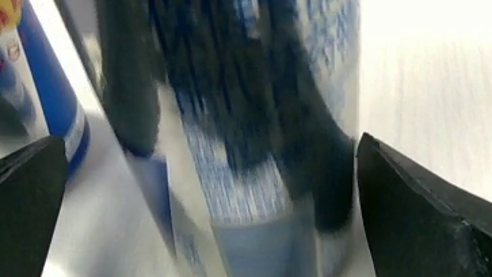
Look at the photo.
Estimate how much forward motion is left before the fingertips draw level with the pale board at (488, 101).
1.9 centimeters
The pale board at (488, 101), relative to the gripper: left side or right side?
right
